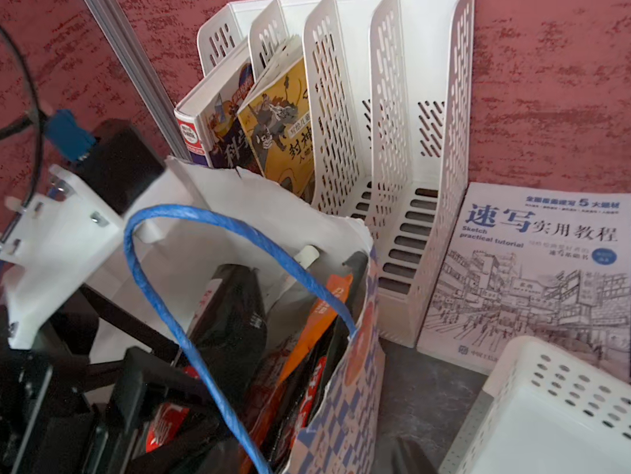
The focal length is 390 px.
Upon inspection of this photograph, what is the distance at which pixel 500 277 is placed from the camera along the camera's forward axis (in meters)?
0.463

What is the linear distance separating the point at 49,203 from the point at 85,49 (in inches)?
23.19

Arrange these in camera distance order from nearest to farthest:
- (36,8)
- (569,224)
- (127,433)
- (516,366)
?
(127,433)
(516,366)
(569,224)
(36,8)

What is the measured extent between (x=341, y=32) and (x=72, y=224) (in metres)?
0.425

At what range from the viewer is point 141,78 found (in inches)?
27.70

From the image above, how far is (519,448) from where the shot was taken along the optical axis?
0.362 meters

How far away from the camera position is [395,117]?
0.495 m

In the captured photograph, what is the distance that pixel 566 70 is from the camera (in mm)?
417

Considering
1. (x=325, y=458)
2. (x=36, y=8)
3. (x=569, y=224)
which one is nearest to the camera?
(x=325, y=458)

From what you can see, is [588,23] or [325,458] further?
[588,23]

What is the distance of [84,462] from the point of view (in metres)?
0.147

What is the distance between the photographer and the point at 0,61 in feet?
1.758

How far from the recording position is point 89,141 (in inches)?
6.54

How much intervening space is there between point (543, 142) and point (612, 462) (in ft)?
1.067

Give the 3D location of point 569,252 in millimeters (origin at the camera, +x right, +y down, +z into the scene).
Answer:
(296, 17, 458)

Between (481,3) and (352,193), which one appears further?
(352,193)

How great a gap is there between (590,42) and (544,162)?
0.470ft

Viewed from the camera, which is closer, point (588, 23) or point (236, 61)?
point (588, 23)

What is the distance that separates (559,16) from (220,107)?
358 millimetres

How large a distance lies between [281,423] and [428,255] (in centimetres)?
27.8

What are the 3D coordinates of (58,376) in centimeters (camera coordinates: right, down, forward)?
(-9.5, 4.8, 14.1)

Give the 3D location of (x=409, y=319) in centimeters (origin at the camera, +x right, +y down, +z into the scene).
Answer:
(9.9, 8.1, 41.1)

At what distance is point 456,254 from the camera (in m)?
0.498
